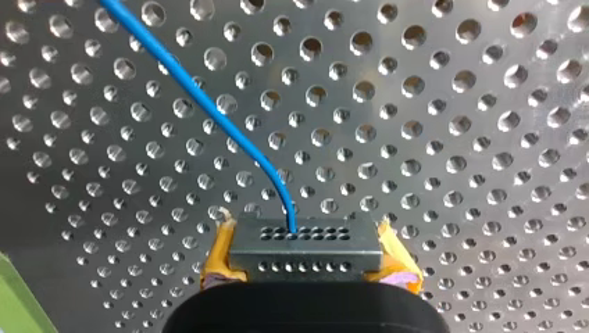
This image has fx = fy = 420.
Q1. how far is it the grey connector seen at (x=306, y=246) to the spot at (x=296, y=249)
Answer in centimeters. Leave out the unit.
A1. 0.3

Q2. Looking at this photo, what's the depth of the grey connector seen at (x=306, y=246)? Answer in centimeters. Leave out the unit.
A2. 11.3

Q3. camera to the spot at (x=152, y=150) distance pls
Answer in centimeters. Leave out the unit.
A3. 20.4

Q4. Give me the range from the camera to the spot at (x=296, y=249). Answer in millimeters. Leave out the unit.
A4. 112

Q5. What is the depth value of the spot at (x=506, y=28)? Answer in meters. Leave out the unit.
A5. 0.159

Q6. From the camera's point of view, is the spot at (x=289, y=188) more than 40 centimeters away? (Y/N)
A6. N.

